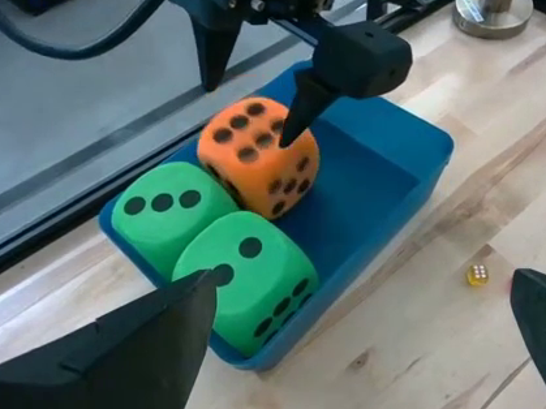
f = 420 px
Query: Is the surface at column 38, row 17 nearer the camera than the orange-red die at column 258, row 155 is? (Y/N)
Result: N
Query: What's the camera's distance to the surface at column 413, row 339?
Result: 32.2cm from the camera.
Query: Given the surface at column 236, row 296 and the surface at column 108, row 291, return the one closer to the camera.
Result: Going with the surface at column 236, row 296.
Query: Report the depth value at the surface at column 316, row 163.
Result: 38.1cm, roughly.
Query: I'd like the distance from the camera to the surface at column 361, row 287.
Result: 35.4cm.
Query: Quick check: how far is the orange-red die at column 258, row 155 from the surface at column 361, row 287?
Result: They're about 14.0cm apart.
